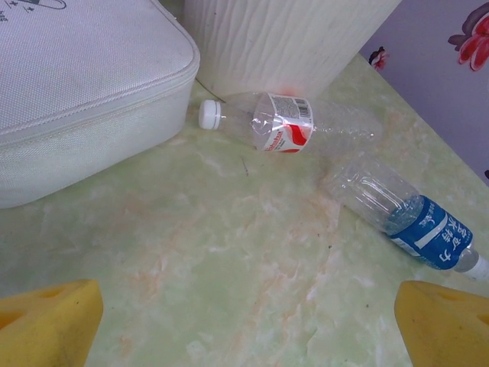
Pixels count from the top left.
[INFO] end effector tip to the flat white square lidded box near <77, 85> distance: 0.210 m.
[INFO] the cream bin near <283, 38> approach depth from fingertips: 0.259 m.
[INFO] gripper approach distance the blue label near <416, 218>: 0.201 m.
[INFO] alignment offset from the gripper's centerline to the cream bin near <283, 38>: 0.032 m right and 0.053 m up.
[INFO] the blue label near <416, 218> sideways distance from gripper: 0.183 m right.
